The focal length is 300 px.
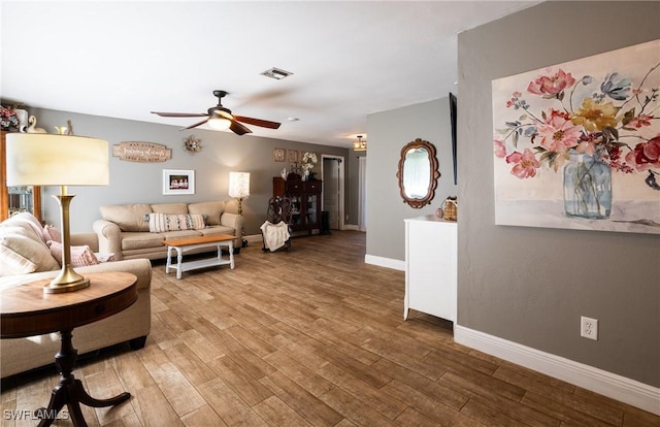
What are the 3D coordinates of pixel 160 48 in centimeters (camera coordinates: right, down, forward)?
(-145, -140, 254)

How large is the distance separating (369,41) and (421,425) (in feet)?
8.62

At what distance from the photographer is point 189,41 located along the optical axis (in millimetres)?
2414

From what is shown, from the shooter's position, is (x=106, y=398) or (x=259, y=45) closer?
(x=106, y=398)

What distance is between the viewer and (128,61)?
2773mm

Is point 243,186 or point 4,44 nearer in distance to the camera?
point 4,44

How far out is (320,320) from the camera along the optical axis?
8.95ft

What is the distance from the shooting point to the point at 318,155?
794 centimetres

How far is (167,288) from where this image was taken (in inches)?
141

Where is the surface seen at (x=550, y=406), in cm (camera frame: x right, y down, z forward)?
(120, 105, 162)

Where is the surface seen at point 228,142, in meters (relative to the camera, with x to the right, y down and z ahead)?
(-2.12, -1.47, 6.20)

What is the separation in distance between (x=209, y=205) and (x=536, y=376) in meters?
5.42

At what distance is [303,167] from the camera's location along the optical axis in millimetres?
7426

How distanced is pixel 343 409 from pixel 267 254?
407 cm

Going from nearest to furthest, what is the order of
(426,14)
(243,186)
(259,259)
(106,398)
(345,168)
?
1. (106,398)
2. (426,14)
3. (259,259)
4. (243,186)
5. (345,168)

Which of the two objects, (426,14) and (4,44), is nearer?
(426,14)

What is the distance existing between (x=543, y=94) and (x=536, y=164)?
0.44 m

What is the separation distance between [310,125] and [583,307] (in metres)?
4.72

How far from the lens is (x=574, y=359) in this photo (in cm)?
182

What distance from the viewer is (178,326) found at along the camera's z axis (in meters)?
2.59

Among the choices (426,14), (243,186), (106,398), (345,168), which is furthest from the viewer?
(345,168)

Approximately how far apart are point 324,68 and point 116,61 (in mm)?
1944

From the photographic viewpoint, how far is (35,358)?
184 cm
